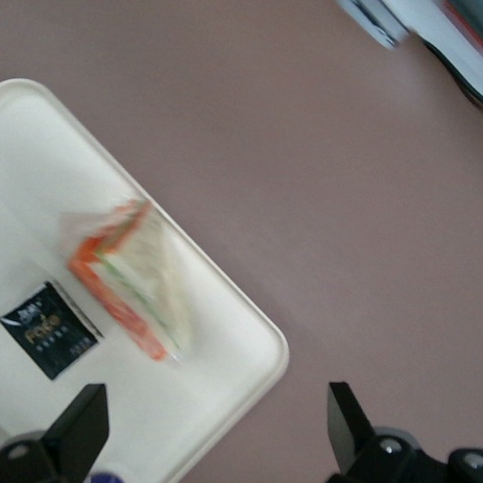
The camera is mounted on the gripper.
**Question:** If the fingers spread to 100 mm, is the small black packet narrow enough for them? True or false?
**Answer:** True

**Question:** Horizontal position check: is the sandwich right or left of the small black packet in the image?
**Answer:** Right

